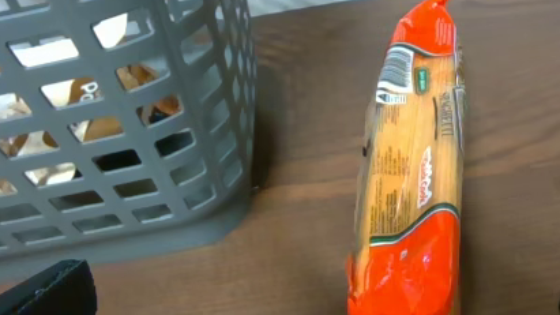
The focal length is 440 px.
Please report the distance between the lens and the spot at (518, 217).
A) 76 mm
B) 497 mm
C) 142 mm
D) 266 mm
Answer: D
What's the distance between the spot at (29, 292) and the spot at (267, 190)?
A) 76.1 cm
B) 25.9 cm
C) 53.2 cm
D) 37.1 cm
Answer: B
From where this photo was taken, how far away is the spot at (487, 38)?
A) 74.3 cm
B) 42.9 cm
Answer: B
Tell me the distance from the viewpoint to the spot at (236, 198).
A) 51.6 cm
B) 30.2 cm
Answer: B
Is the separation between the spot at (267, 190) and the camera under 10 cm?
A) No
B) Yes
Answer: A
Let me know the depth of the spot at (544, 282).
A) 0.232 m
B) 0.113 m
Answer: A
